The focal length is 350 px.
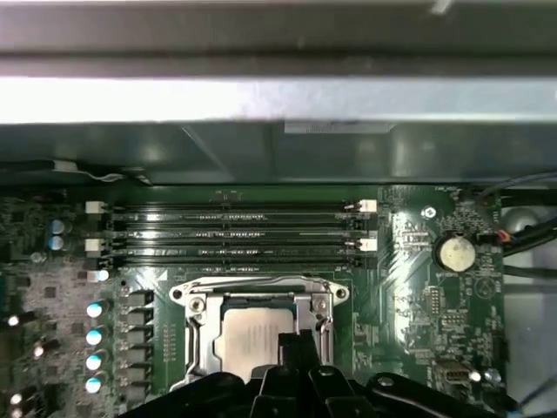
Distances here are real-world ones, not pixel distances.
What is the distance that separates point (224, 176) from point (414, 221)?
11.3 centimetres

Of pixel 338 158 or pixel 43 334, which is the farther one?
pixel 43 334

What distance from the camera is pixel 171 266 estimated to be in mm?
199

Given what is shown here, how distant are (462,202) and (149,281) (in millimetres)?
189

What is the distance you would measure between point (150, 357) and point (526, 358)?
227mm

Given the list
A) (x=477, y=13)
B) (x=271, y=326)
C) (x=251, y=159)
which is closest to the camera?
(x=477, y=13)

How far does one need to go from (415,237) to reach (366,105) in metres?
0.166

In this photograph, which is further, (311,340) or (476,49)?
(311,340)

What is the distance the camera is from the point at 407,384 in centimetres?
10.7

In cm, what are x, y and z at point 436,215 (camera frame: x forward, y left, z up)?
(20.2, -9.4, -0.2)

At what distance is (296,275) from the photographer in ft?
0.643

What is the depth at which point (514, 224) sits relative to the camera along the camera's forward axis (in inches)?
8.50

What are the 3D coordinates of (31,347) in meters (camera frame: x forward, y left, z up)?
(0.197, 0.141, -0.078)

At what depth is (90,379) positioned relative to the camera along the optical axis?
188 mm

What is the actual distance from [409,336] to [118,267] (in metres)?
0.172

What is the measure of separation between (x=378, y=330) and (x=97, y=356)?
0.521ft

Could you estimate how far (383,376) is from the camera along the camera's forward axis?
0.110m

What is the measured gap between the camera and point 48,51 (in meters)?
0.052

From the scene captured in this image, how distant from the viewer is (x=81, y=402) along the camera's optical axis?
0.196 meters

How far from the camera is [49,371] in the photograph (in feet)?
0.644

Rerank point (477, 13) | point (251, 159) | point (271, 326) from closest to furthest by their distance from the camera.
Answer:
point (477, 13) < point (251, 159) < point (271, 326)

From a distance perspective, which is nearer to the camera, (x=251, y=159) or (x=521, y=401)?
(x=251, y=159)

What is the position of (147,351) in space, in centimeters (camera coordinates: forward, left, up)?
(19.5, 7.3, -7.9)
